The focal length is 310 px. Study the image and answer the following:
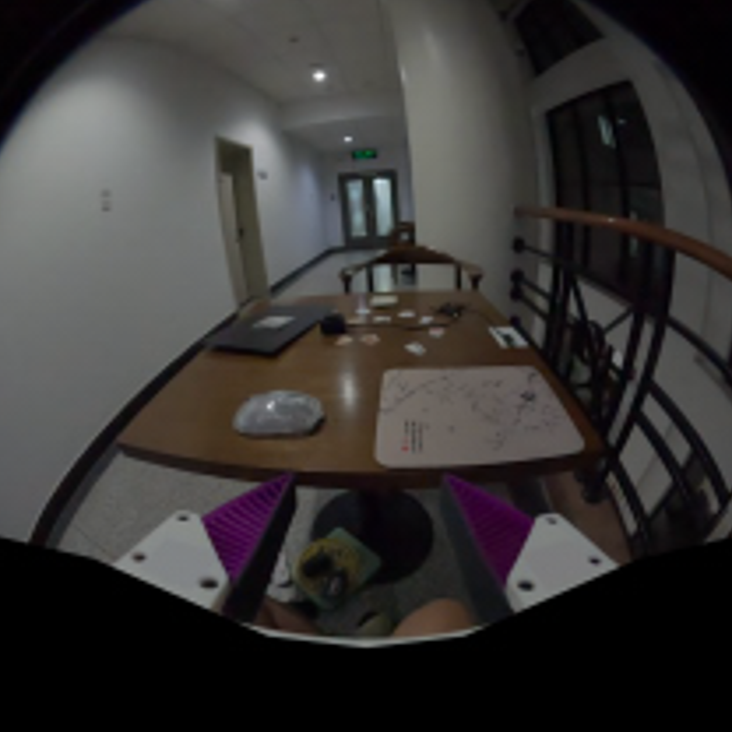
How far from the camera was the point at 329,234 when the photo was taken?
700.0cm

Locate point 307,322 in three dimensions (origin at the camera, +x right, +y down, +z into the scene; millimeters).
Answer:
(-141, -107, 735)

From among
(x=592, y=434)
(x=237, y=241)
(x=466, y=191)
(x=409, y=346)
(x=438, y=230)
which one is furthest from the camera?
(x=237, y=241)

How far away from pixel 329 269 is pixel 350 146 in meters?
3.067

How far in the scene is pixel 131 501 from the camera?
3.532 feet

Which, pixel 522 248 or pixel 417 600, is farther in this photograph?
pixel 522 248

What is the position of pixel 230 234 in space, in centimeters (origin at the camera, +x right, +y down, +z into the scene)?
(-166.6, -162.8, 328.3)

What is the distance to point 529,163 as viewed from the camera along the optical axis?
1337 millimetres

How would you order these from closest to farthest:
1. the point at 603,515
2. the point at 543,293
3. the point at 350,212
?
the point at 603,515, the point at 543,293, the point at 350,212

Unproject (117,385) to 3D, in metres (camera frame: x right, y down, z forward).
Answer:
(-1.692, 0.128, 1.577)

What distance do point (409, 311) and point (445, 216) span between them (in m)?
1.219

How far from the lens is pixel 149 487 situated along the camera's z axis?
3.864ft

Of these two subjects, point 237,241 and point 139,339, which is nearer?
point 139,339

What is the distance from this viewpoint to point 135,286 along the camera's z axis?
1.686 m

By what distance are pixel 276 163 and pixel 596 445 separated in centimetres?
497.9

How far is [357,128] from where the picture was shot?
4.174 m

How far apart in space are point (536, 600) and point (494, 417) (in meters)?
0.347

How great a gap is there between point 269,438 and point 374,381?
18.7cm

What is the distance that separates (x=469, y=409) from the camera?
39.4 cm

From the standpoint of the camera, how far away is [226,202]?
309.1cm

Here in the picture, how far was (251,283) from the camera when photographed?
3.907 m

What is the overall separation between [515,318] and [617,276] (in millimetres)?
3503

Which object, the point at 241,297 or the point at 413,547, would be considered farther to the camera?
the point at 241,297
